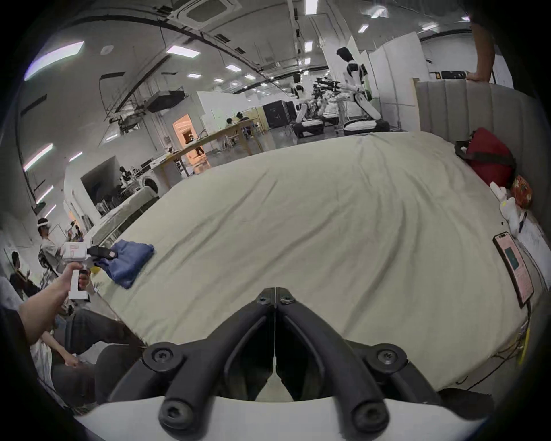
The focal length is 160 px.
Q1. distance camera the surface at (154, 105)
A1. ~420.3 cm

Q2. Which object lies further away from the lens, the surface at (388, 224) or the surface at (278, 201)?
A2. the surface at (278, 201)

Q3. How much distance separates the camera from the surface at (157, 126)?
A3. ~548.8 cm

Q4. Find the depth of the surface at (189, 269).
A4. ~31.6 cm

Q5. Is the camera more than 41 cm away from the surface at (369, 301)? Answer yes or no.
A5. no

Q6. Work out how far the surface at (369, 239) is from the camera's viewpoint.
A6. ~24.5 cm

